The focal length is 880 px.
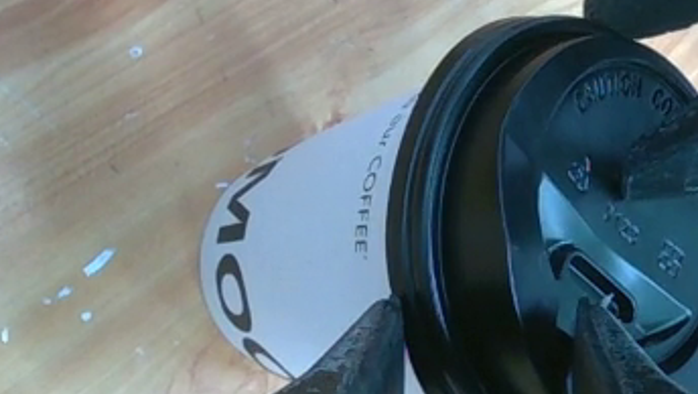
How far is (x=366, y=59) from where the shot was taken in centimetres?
27.6

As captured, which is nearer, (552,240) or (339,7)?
(552,240)

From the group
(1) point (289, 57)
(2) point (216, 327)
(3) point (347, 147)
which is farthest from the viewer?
(1) point (289, 57)

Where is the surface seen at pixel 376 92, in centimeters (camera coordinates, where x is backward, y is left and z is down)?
(-27.7, -0.9, -3.3)

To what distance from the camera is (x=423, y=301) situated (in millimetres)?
141

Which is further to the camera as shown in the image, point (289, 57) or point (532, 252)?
point (289, 57)

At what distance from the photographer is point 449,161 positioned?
14.6 centimetres

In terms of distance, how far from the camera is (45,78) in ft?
0.735

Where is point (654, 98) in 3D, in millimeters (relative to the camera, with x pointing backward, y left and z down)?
(-165, -60, -19)

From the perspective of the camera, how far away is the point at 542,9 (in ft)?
1.062

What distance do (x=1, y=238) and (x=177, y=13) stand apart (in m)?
0.073

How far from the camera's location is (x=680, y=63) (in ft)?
1.211

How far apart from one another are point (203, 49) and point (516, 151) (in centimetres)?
12.5

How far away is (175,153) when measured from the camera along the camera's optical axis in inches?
9.43

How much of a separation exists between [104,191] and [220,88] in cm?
4.3

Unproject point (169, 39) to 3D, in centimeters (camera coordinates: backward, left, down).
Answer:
(-24.2, 4.6, -4.1)

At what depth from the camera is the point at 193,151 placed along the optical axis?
0.796 ft

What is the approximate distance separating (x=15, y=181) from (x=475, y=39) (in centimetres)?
11.8

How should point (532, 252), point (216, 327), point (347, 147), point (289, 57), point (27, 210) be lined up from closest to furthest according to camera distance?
point (532, 252)
point (347, 147)
point (27, 210)
point (216, 327)
point (289, 57)

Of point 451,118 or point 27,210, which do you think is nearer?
point 451,118

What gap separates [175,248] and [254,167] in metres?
0.032

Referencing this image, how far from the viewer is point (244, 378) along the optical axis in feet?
0.801

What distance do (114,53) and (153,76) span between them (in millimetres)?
11
